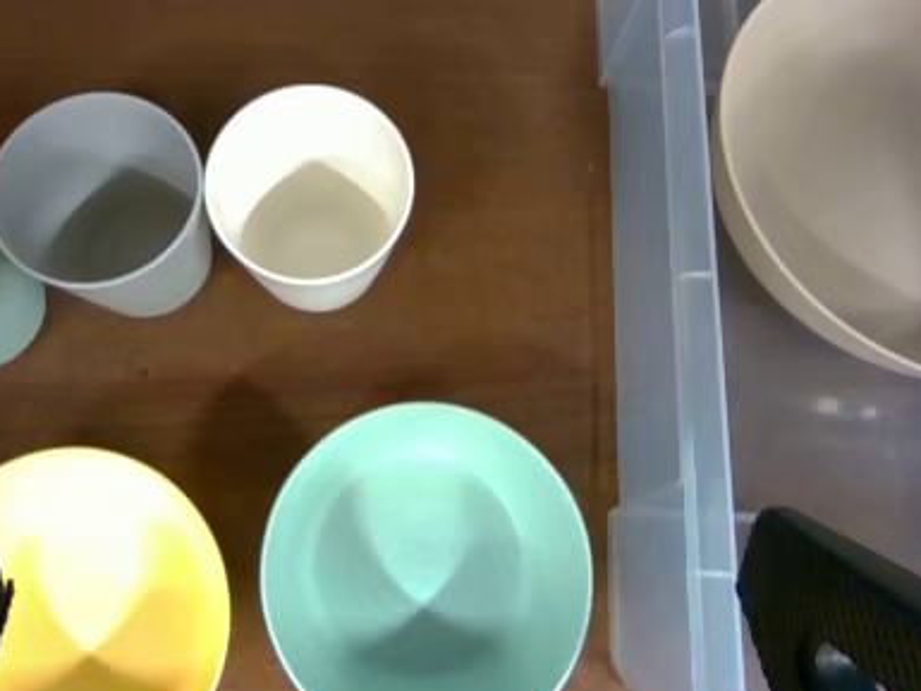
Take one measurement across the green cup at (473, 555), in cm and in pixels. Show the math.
Physical size ≈ 12.3 cm
Edge pixels: (264, 555), (589, 555)
Apparent size = 589 − 264 = 325 px
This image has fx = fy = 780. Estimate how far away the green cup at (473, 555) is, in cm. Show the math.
Depth = focal length × physical size / apparent size = 780 × 12.3 / 325 = 29.5 cm
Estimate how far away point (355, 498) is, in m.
0.330
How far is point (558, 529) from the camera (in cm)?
30.3
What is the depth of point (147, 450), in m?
0.335
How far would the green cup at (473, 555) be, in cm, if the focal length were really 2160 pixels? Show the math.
Depth = focal length × physical size / apparent size = 2160 × 12.3 / 325 = 81.7 cm
